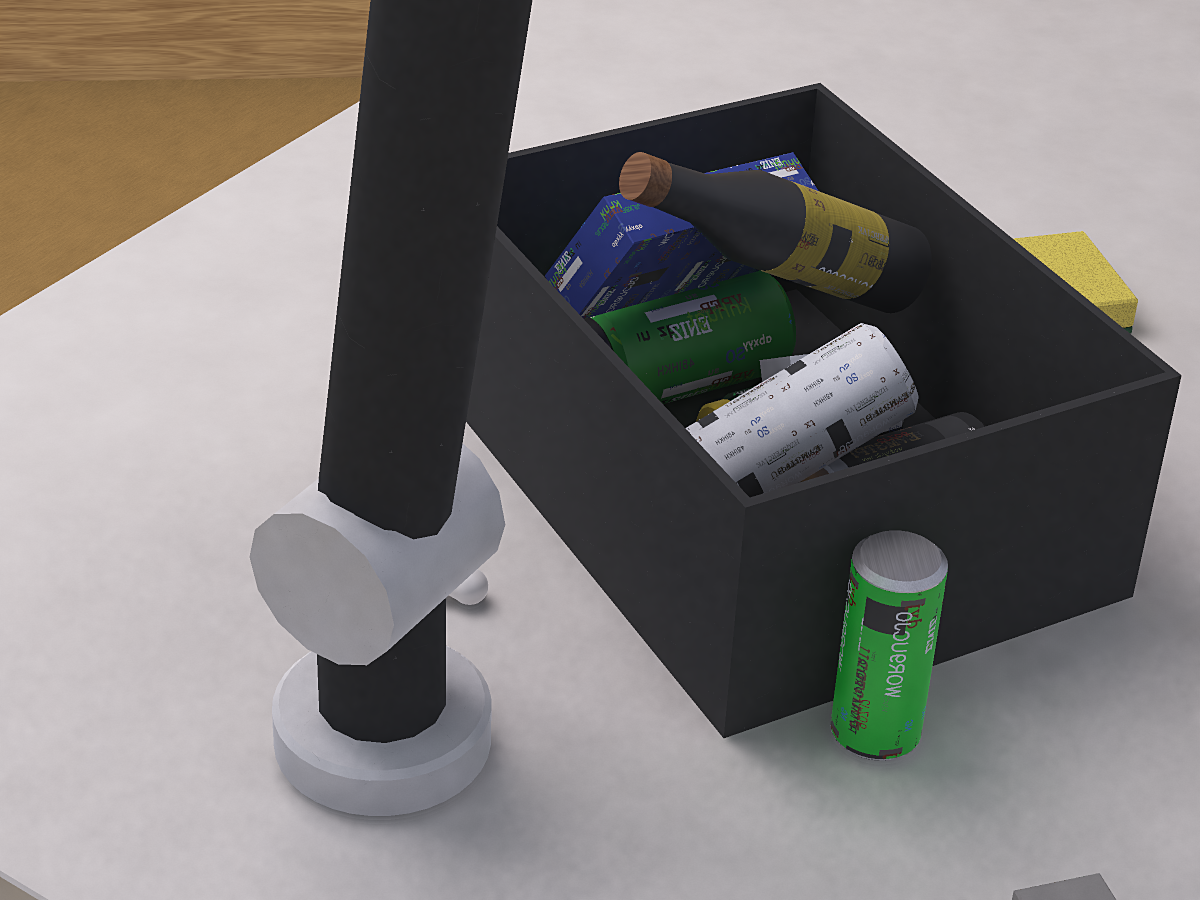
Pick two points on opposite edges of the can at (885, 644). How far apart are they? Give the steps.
Actual span ~ 5.2 cm
Edges: (841, 638), (934, 652)
Span in the image = sqrt((934 - 841)**2 + (652 - 638)**2) = 94 px
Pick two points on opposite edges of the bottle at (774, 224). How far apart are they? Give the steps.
Actual span ~ 5.8 cm
Edges: (759, 269), (789, 181)
Span in the image = sqrt((789 - 759)**2 + (269 - 181)**2) = 93 px
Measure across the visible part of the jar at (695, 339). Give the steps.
Actual span ~ 6.9 cm
Edges: (682, 292), (709, 390)
Span in the image = sqrt((709 - 682)**2 + (390 - 292)**2) = 102 px
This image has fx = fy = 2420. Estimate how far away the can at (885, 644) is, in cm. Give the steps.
Distance = focal length * actual span / span in the image = 2420 * 5.2 / 94 = 133.9 cm
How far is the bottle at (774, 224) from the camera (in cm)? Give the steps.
Distance = focal length * actual span / span in the image = 2420 * 5.8 / 93 = 150.9 cm
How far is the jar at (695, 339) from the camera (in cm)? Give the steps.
Distance = focal length * actual span / span in the image = 2420 * 6.9 / 102 = 163.7 cm
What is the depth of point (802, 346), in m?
1.74
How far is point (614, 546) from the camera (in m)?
1.48
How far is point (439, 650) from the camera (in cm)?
133.7
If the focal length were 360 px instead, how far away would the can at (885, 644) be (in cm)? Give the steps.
Distance = focal length * actual span / span in the image = 360 * 5.2 / 94 = 19.9 cm
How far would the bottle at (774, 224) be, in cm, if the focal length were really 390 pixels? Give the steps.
Distance = focal length * actual span / span in the image = 390 * 5.8 / 93 = 24.3 cm
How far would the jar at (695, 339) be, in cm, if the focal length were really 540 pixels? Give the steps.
Distance = focal length * actual span / span in the image = 540 * 6.9 / 102 = 36.5 cm
